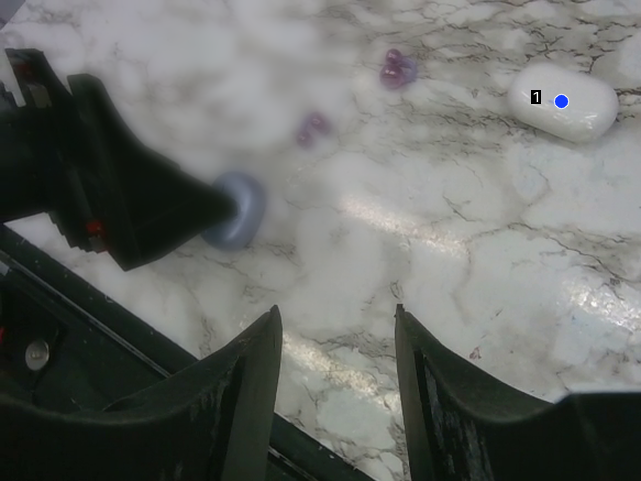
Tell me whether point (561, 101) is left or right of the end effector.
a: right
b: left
a: right
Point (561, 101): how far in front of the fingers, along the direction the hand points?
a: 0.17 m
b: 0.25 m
a: 0.17 m
